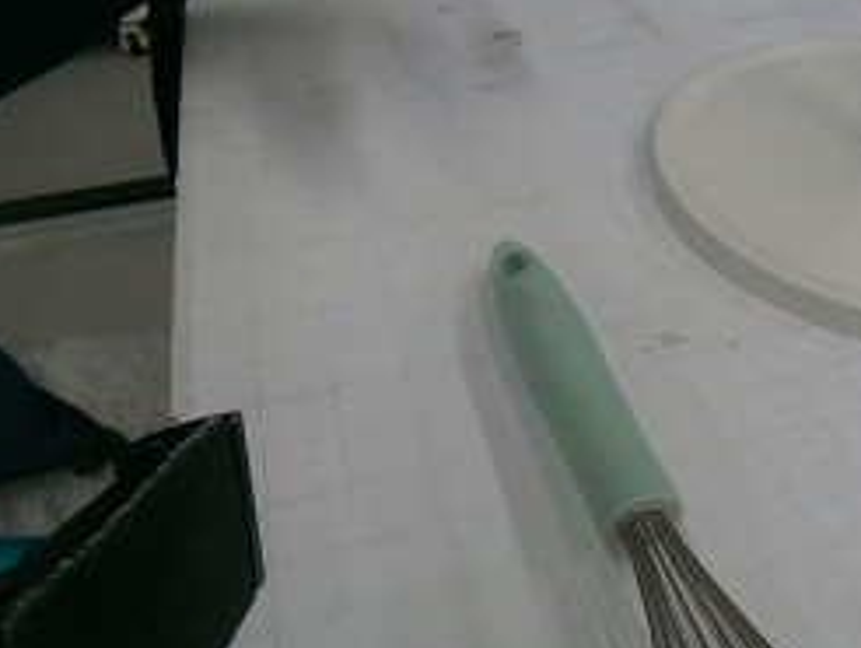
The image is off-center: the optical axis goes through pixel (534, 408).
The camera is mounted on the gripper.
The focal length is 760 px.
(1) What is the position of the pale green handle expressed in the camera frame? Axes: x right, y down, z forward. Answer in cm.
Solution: (2.2, 1.9, 18.5)
